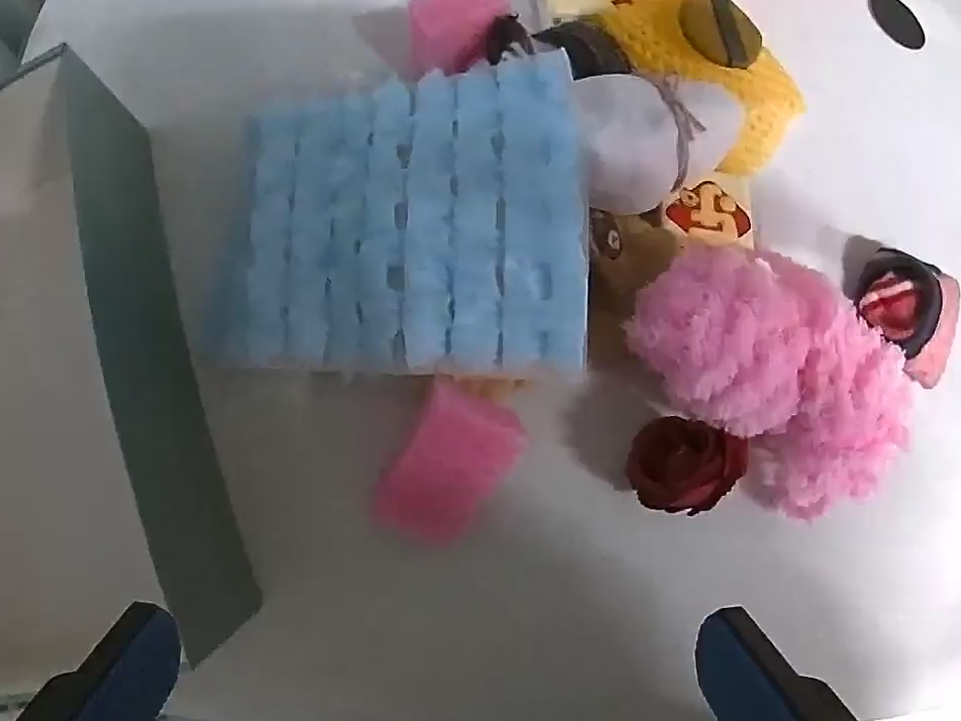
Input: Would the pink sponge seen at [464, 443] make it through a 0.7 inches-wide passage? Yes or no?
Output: no
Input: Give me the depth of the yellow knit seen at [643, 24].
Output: 10.2 inches
